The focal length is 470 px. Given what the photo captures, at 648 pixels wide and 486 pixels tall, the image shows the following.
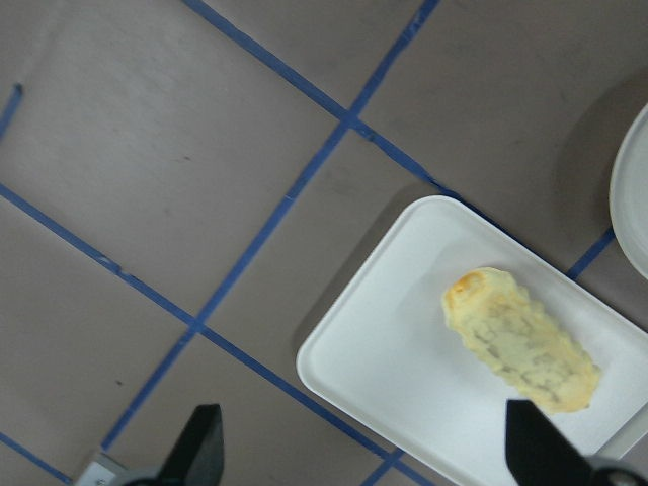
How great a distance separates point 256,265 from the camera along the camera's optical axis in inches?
16.92

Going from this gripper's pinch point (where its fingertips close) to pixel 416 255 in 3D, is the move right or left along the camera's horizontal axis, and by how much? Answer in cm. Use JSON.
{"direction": "right", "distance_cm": 6.6}

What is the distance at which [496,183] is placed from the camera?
1.298ft

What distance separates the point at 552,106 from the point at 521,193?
0.07 m

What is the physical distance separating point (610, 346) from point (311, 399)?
0.922 ft

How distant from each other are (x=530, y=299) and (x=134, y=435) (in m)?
0.41

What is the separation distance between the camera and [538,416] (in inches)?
5.22

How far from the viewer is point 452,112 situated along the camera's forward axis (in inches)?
15.12

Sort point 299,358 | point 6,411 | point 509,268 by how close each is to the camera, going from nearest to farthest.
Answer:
point 509,268 < point 299,358 < point 6,411

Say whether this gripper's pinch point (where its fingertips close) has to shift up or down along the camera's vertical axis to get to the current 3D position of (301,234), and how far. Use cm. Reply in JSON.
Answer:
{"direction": "up", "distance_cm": 6.5}

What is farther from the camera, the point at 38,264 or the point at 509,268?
the point at 38,264

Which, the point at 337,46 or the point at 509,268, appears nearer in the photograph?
the point at 337,46

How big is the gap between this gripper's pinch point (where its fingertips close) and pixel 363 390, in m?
0.30

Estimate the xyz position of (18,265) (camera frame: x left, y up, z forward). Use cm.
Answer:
(30.0, -2.5, 44.9)

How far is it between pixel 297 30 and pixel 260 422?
1.205 feet

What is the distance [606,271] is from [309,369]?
0.28 meters

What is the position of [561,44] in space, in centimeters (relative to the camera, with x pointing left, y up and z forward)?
(-18.1, 15.3, 36.5)

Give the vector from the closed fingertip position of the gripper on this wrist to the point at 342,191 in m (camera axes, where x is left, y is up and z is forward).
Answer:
(0.000, 0.102, 0.247)

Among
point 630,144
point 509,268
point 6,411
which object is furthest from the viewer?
point 6,411

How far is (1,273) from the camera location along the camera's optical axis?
0.45 meters

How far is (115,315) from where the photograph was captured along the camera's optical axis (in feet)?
1.49

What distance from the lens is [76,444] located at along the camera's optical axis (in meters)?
0.50

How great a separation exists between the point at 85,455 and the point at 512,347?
1.475ft

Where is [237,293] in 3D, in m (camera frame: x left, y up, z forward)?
(0.087, -0.050, 0.438)

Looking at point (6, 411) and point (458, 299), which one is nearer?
point (458, 299)

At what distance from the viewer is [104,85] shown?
40.0 cm

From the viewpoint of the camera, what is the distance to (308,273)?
42.8cm
